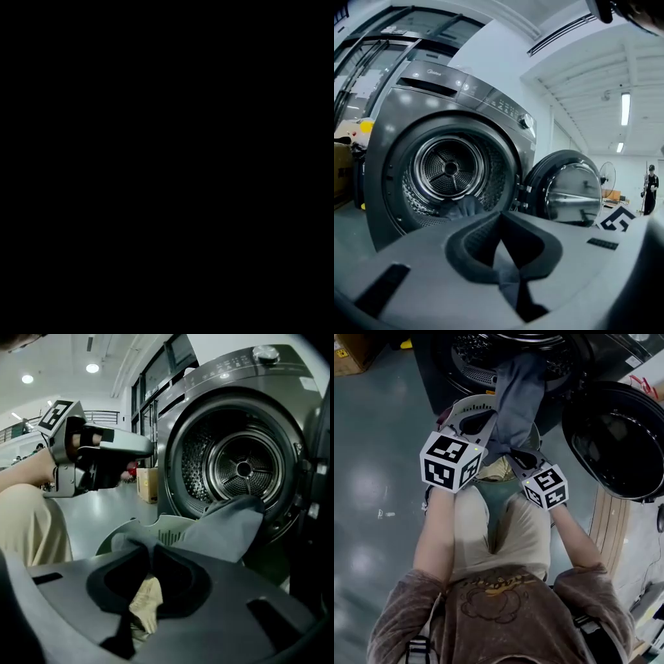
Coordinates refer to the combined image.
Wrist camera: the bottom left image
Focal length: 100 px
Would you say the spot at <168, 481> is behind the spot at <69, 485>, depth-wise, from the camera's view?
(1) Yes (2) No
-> 1
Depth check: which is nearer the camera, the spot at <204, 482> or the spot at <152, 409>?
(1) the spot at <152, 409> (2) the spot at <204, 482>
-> 2
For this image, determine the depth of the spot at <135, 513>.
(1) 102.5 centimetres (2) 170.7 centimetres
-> 1
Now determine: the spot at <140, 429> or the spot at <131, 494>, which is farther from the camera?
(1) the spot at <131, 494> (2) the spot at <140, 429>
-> 2
